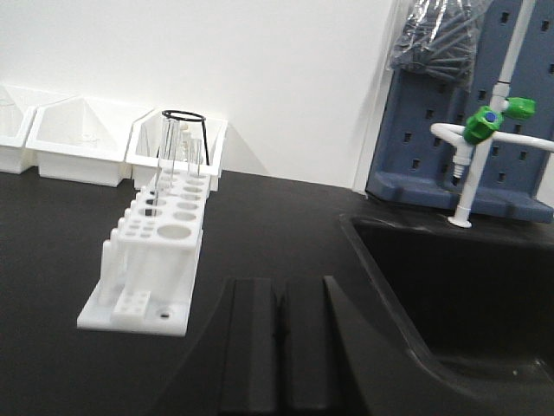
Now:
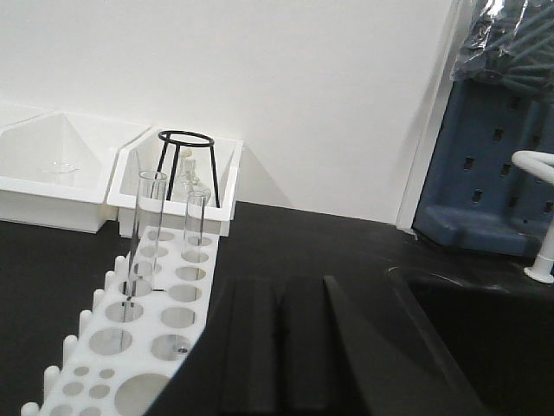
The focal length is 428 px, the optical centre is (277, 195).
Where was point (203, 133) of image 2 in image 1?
[196, 112]
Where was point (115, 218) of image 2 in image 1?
[130, 176]
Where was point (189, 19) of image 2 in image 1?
[183, 23]
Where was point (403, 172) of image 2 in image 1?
[357, 146]
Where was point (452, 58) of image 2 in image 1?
[389, 53]
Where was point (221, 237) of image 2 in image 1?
[211, 191]
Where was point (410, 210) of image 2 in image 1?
[364, 176]
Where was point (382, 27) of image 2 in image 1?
[336, 29]
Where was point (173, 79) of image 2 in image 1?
[171, 70]
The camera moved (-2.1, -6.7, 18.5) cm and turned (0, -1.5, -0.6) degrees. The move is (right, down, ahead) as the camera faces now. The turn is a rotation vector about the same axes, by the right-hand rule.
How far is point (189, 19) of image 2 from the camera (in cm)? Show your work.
Same point in image 1: (183, 23)
Lens distortion: small
With the camera's turn undone = (183, 23) rotated by (0, 1.5, 0.6) degrees = (196, 23)
Parallax in x = 196 - 189 = 7 px, too small to triangulate
Depth ≈ 67.6 cm
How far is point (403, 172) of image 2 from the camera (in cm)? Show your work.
Same point in image 1: (357, 146)
Lens distortion: small
With the camera's turn undone = (357, 146) rotated by (0, 1.5, 0.6) degrees = (369, 147)
Parallax in x = 369 - 403 = -34 px
Pixels from centre = 369 - 277 = 92 px
Depth = (focal length * move right - pixels from centre * move ahead) / parallax = (428 * (-2.1) - 92 * 18.5) / (-34) = (-898.8 - 1702) / (-34) = -2600.8 / (-34) = 76.5 cm
